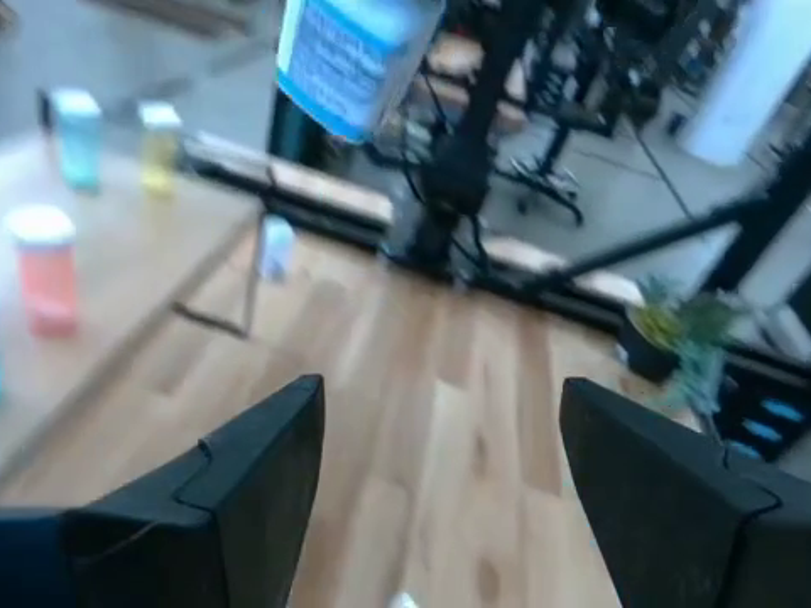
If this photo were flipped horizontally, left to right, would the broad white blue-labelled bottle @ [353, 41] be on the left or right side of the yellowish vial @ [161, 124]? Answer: left
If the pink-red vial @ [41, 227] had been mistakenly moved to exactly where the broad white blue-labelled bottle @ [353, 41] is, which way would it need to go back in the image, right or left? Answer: left
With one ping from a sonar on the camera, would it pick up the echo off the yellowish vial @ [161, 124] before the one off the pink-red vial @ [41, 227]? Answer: no
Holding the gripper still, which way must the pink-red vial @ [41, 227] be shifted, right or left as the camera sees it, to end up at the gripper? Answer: right
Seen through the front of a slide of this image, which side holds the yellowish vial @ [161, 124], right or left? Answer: left
